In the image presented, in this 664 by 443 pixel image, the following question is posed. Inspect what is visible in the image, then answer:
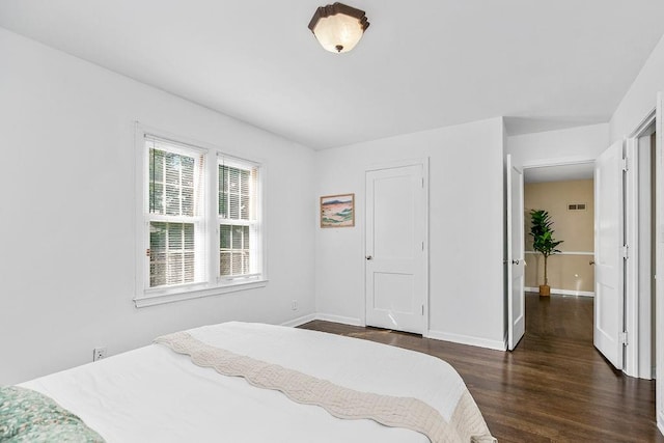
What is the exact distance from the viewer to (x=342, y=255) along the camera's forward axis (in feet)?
15.3

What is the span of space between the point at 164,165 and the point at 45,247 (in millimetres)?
1133

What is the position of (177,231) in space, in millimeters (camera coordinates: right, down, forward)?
(-1481, 100, 3145)

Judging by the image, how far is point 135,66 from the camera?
2.55 metres

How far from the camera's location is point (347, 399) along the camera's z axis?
1152mm

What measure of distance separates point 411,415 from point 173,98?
10.5ft

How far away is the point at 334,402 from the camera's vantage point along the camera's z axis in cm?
114

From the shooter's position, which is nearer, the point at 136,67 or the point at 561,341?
the point at 136,67

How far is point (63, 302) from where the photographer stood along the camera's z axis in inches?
91.0

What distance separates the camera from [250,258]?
155 inches

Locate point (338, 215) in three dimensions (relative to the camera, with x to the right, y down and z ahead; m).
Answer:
(0.10, -0.09, 4.71)

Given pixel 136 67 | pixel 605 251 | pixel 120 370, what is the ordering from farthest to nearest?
pixel 605 251 > pixel 136 67 > pixel 120 370

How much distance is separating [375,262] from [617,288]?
248cm

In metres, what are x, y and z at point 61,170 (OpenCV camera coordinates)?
(-1.93, -0.36, 2.34)

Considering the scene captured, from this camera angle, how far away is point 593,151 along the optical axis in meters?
3.85

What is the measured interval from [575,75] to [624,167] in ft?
3.29

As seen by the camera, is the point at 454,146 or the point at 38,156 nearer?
the point at 38,156

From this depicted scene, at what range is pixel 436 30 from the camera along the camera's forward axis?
2098 millimetres

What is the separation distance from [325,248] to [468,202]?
207 centimetres

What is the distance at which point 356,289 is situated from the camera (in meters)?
4.53

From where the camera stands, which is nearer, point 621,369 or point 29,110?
point 29,110

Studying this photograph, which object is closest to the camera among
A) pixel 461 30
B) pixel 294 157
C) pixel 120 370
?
pixel 120 370

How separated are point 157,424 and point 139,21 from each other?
2202 mm
